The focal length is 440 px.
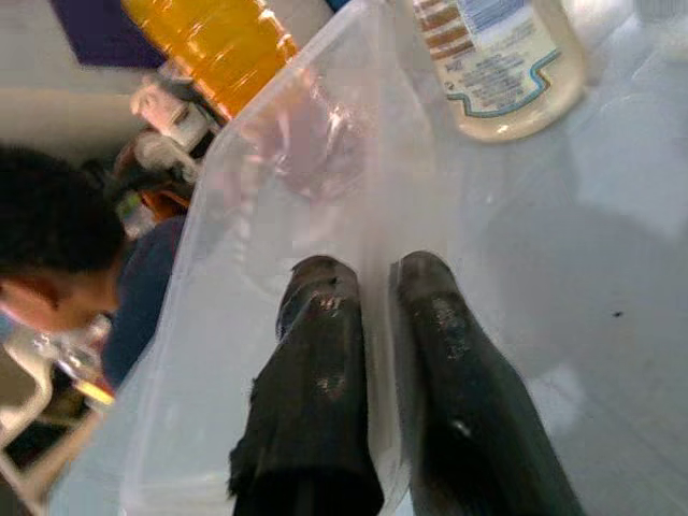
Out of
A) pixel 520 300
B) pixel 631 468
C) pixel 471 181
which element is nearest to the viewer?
pixel 631 468

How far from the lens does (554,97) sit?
17.2 cm

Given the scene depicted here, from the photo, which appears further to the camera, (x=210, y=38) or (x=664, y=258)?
(x=210, y=38)

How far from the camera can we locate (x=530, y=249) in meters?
0.15

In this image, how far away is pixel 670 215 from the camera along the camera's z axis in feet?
0.42

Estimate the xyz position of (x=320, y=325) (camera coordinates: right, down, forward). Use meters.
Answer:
(-0.004, 0.011, 0.067)

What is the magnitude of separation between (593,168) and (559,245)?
0.122 ft

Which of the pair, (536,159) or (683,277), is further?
(536,159)

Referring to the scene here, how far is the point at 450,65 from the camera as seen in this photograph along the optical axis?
0.18 metres

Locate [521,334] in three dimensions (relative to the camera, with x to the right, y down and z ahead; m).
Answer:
(0.056, 0.026, 0.137)

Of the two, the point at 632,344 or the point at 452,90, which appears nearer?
the point at 632,344

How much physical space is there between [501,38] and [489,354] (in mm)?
143

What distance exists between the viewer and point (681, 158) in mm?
139

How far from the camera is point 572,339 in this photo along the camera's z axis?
0.408 ft

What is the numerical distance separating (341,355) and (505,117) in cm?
15.7

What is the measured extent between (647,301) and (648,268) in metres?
0.01

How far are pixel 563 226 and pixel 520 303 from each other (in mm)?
33

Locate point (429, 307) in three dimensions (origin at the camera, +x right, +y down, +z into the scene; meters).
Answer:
(0.014, 0.009, 0.071)

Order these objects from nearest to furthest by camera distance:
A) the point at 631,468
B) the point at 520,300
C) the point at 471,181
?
the point at 631,468 → the point at 520,300 → the point at 471,181

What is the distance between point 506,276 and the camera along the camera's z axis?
15.4cm

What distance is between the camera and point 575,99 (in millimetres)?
175

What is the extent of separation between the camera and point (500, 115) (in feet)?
0.60
